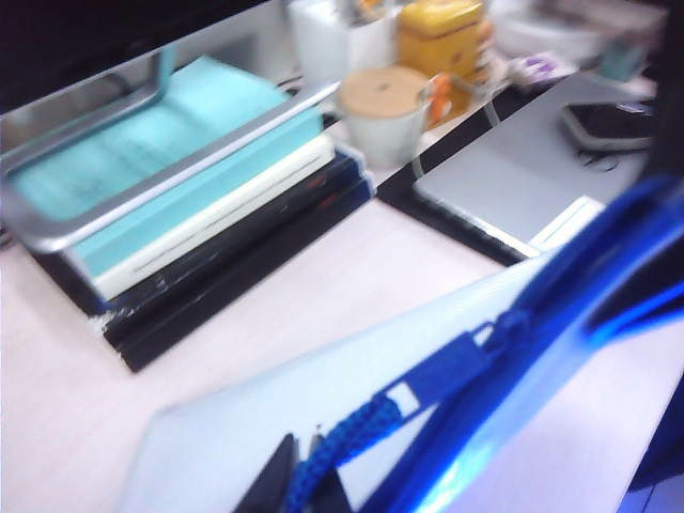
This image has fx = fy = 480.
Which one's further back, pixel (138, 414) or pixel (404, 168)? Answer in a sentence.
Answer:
That would be pixel (404, 168).
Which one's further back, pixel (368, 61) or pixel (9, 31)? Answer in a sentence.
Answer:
That would be pixel (368, 61).
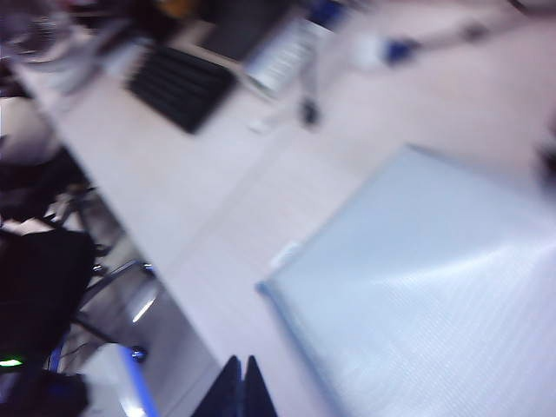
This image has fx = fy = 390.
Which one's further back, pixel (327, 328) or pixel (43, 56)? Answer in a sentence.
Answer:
That would be pixel (43, 56).
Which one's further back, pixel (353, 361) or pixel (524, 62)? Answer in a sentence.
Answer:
That would be pixel (524, 62).
